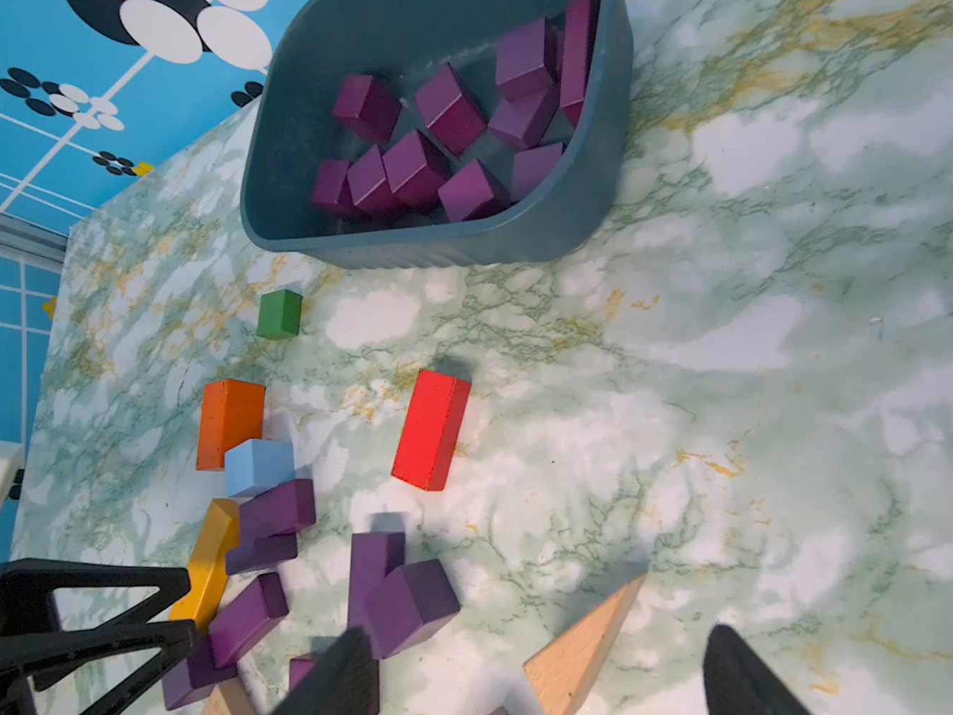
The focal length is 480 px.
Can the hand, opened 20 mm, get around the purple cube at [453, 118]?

no

